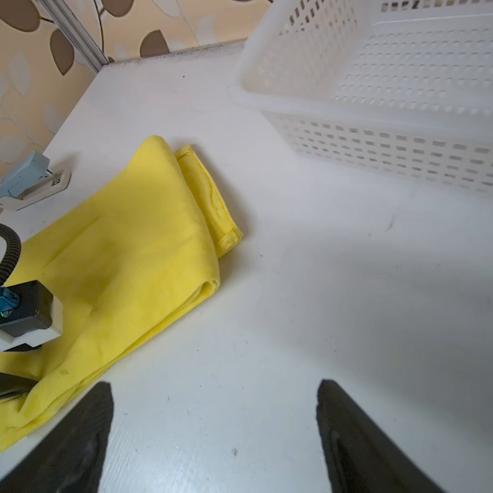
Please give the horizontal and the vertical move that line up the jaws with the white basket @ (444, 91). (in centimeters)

22.7 cm right / 9.1 cm up

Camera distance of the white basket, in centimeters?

26.8 cm

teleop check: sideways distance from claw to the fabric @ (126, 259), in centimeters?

10.4 cm left

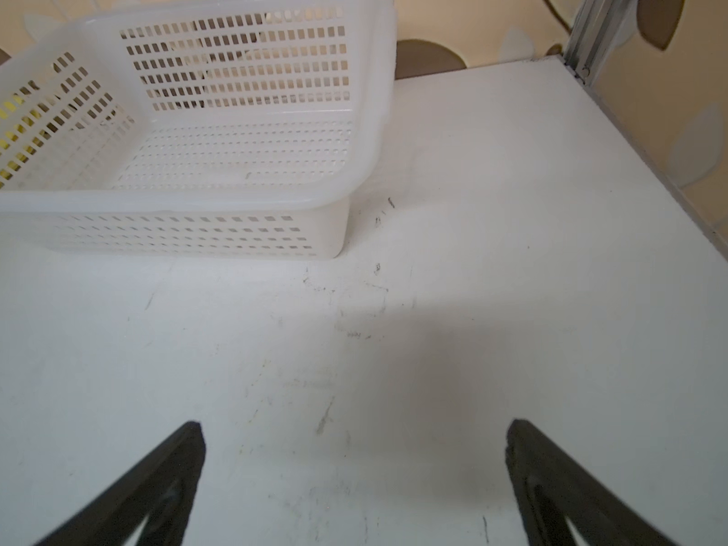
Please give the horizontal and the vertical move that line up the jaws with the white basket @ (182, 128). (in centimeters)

22.2 cm left / 6.3 cm up

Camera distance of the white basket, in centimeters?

40.1 cm

